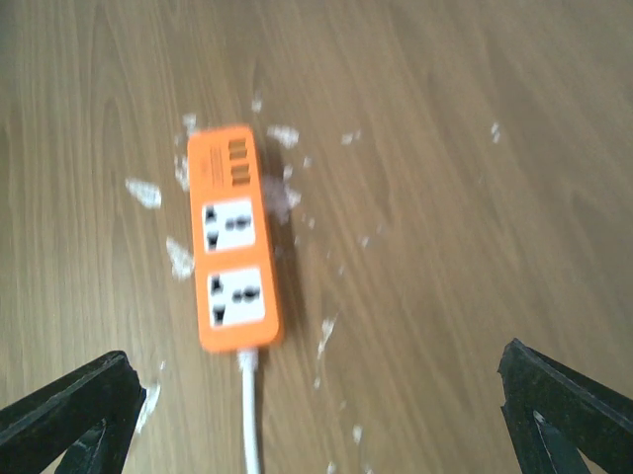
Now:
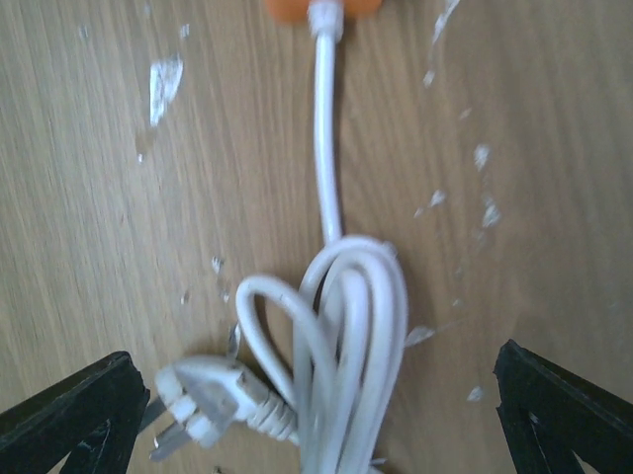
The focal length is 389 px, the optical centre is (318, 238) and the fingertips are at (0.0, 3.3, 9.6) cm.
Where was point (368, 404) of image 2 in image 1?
out of view
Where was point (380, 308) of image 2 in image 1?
out of view
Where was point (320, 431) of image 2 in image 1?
out of view
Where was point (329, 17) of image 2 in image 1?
[248, 359]
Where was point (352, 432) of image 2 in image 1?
out of view
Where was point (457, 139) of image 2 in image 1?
[339, 424]
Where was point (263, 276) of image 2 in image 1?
out of view
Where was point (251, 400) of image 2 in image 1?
out of view
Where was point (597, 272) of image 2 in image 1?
out of view
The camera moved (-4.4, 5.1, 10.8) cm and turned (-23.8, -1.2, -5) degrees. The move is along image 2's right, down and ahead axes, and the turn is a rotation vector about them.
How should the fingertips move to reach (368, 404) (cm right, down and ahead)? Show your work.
In image 1: out of view, so can't triangulate
Estimated depth ≈ 12.7 cm
Right of the camera = (x − centre x) × depth ÷ focal length = (368 − 318) × 12.7 ÷ 389 = 1.6 cm
Down from the camera = (y − centre y) × depth ÷ focal length = (404 − 238) × 12.7 ÷ 389 = 5.4 cm
From the fingertips = (right, down, depth) − fingertips = (1.6, 5.4, 12.7) − (0.0, 3.3, 9.6) = (1.6, 2.1, 3.1) cm
If I closed now, would that point be between the fingertips? no
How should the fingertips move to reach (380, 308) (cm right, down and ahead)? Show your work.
In image 1: out of view, so can't triangulate
Estimated depth ≈ 12.3 cm
Right of the camera = (x − centre x) × depth ÷ focal length = (380 − 318) × 12.3 ÷ 389 = 2.0 cm
Down from the camera = (y − centre y) × depth ÷ focal length = (308 − 238) × 12.3 ÷ 389 = 2.2 cm
From the fingertips = (right, down, depth) − fingertips = (2.0, 2.2, 12.3) − (0.0, 3.3, 9.6) = (2.0, -1.1, 2.7) cm
If I closed now, would that point be between the fingertips? no
